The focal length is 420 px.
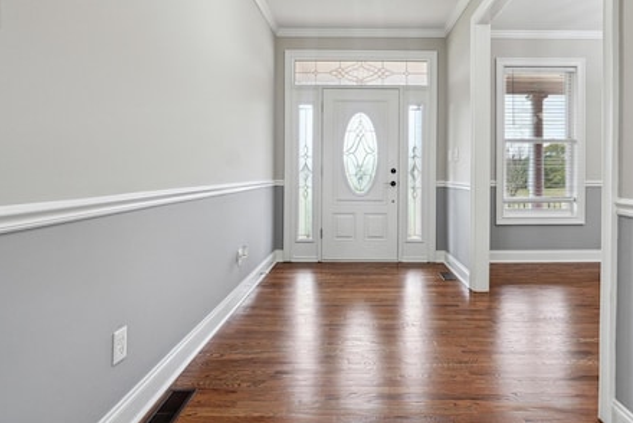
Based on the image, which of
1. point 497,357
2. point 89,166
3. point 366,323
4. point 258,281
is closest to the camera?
point 89,166

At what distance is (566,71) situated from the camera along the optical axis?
435 cm

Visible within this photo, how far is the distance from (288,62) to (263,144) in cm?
109

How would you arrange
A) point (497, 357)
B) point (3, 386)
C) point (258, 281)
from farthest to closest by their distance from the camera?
point (258, 281) > point (497, 357) > point (3, 386)

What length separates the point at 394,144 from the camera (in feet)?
15.2

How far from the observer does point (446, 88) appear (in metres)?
4.47

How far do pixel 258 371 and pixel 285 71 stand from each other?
133 inches

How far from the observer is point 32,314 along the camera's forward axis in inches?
51.1

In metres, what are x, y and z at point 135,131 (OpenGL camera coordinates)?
(-0.73, 0.34, -1.81)

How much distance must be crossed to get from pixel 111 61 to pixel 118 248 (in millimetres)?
703

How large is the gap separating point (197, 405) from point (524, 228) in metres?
3.91

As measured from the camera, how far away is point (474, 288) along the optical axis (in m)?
3.55

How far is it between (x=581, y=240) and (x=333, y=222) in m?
2.83

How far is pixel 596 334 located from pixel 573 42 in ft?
11.0

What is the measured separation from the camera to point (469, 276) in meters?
3.64

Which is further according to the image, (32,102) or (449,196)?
(449,196)

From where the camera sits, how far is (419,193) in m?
4.69

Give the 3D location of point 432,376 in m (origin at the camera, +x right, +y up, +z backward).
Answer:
(0.59, -0.82, -2.13)

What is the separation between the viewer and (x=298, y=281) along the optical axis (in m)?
4.04

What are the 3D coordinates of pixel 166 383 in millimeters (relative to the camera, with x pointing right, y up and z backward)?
(-693, -803, -2160)

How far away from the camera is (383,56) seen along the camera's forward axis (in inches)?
179

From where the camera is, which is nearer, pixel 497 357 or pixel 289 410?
pixel 289 410

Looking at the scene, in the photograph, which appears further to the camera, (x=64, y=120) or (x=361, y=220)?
(x=361, y=220)
